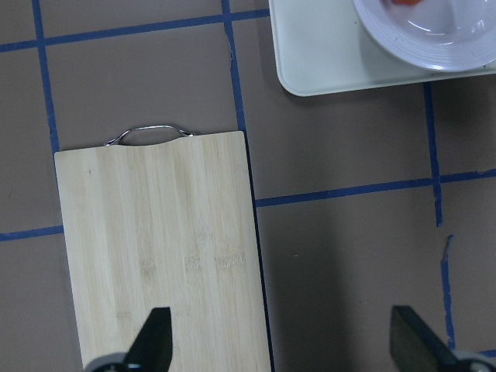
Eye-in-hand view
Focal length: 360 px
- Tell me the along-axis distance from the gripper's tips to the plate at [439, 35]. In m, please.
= 0.314
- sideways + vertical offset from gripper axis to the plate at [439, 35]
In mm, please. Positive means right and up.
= (227, 218)
